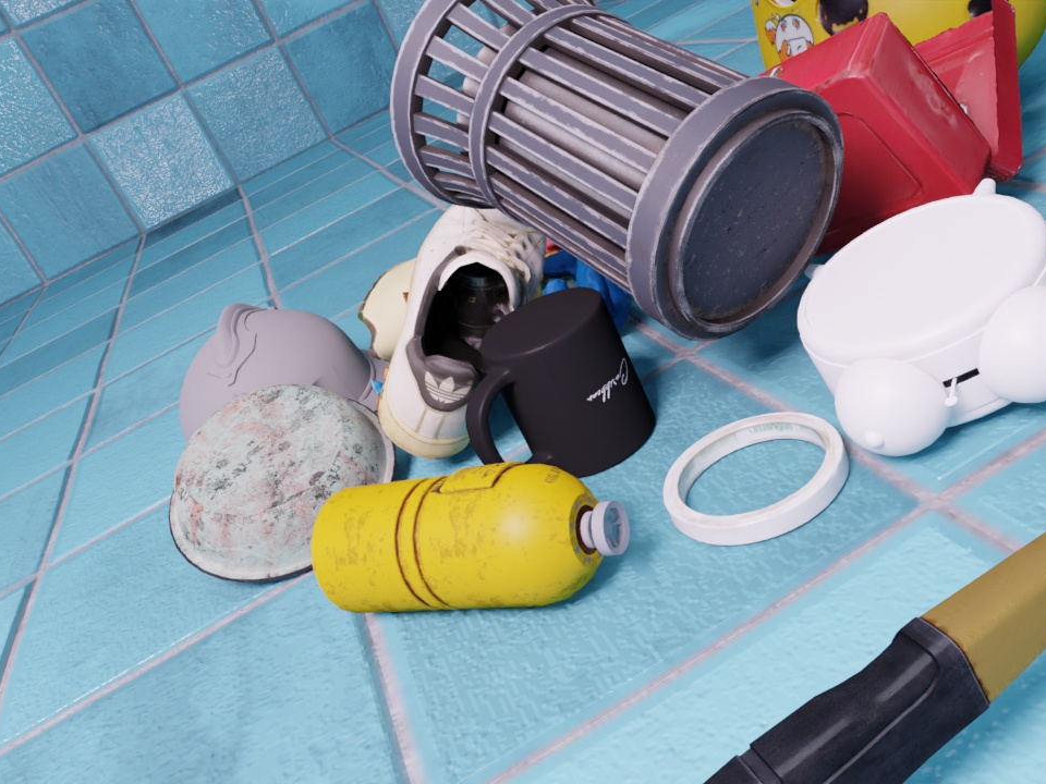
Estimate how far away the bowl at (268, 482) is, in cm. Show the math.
Edge pixels: (174, 476), (393, 476)
Physical size ≈ 14.5 cm
Size in the image = 393 - 174 = 219 px
Focal length ≈ 1000 px
Distance from the camera = focal length · physical size / size in the image = 1000 · 14.5 / 219 = 66.2 cm
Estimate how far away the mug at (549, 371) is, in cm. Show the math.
Edge pixels: (466, 415), (655, 415)
Physical size ≈ 11.1 cm
Size in the image = 655 - 466 = 189 px
Distance from the camera = focal length · physical size / size in the image = 1000 · 11.1 / 189 = 58.7 cm
